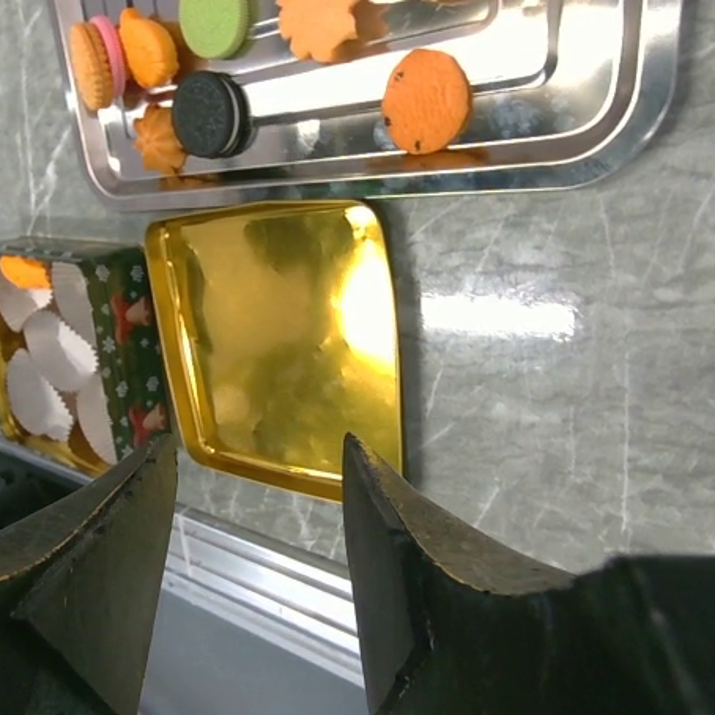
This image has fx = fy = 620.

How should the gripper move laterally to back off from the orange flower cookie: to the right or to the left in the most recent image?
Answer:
right
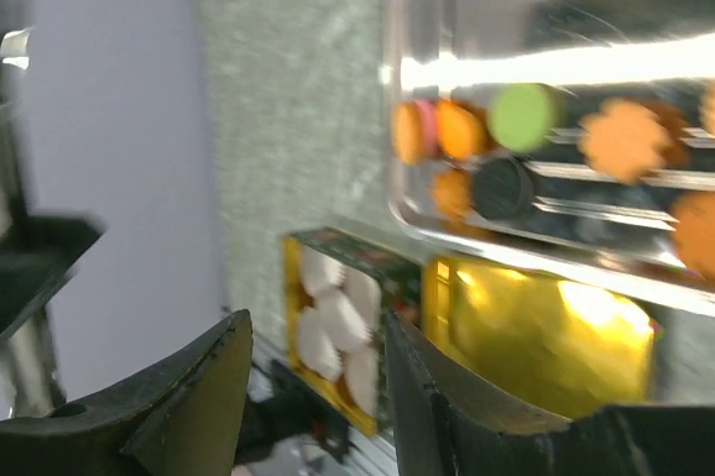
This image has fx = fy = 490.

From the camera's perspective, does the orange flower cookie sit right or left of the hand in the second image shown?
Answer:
right
